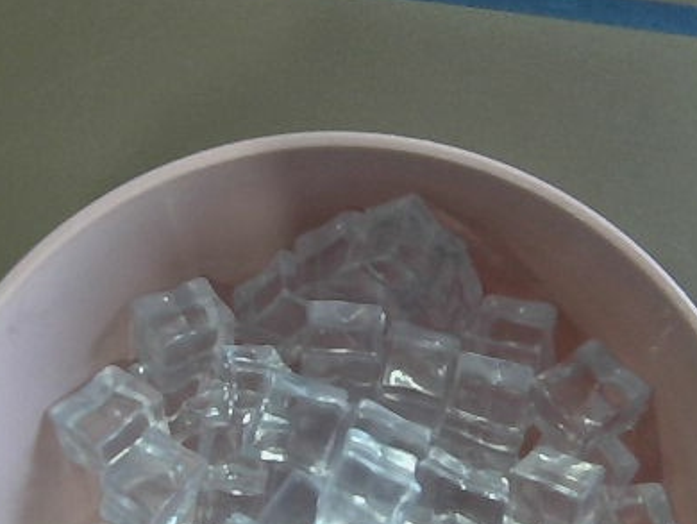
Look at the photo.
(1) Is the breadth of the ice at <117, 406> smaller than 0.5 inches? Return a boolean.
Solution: False
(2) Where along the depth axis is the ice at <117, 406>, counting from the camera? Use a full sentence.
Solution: The depth of the ice at <117, 406> is 236 millimetres.
